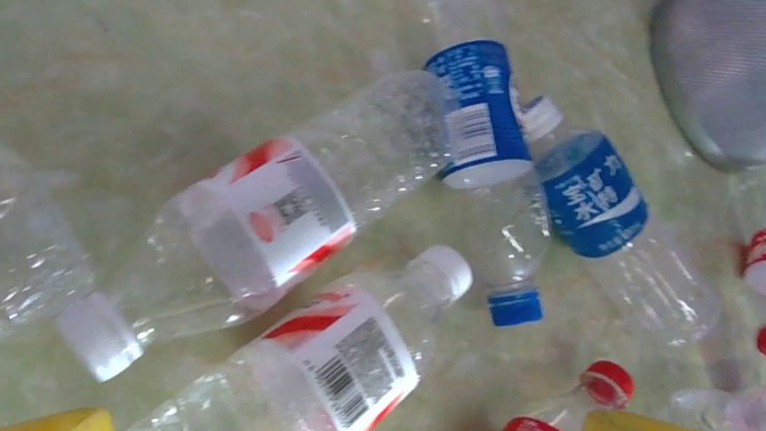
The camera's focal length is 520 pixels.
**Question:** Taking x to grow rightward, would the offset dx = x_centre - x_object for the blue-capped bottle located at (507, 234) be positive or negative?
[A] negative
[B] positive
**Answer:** [A]

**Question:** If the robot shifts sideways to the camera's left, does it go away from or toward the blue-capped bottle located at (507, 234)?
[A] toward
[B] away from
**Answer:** [B]

